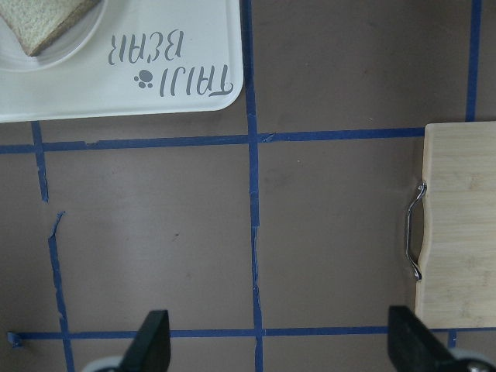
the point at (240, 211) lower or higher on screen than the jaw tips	higher
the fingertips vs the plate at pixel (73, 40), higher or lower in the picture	lower
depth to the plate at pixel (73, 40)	0.386 m
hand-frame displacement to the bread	0.237 m left; 0.211 m up; 0.236 m forward
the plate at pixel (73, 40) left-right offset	0.203 m left
